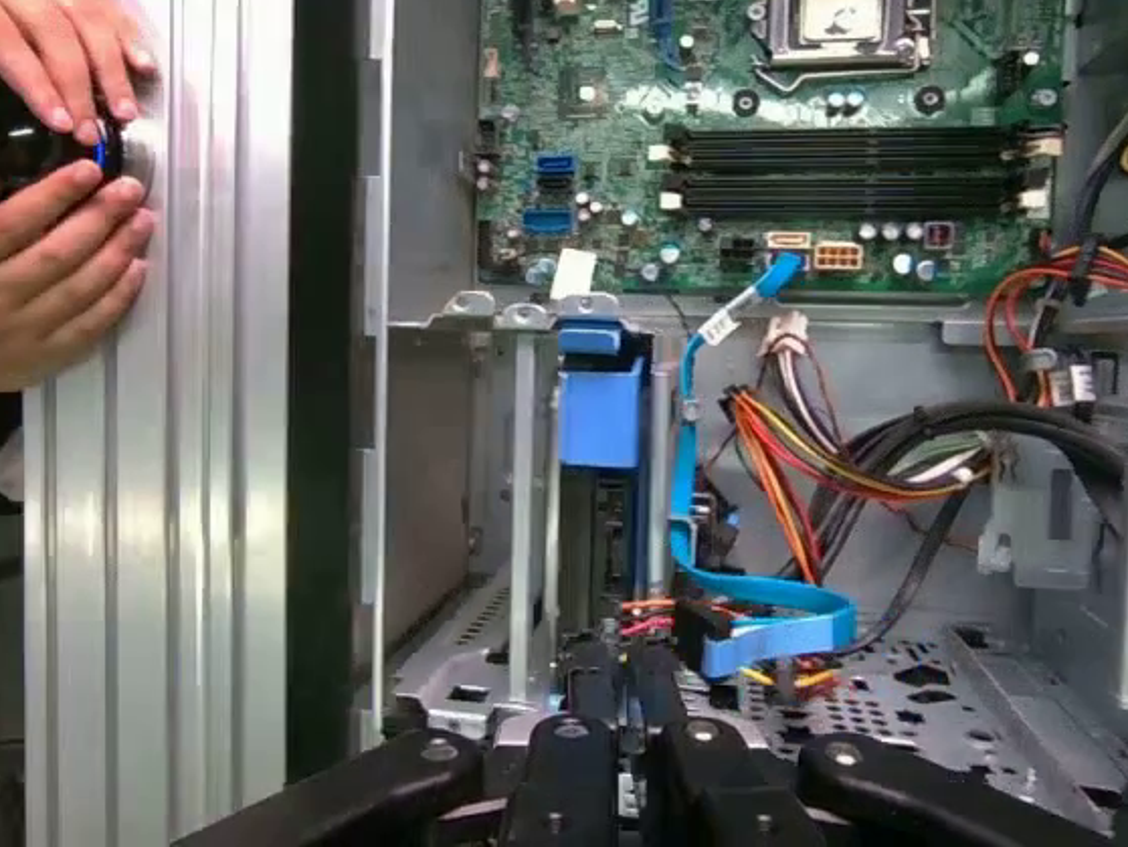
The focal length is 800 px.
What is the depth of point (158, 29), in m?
0.41
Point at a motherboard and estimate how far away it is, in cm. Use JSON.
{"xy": [740, 69], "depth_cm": 34.9}
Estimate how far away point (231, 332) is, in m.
0.42
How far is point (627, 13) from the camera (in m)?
0.36
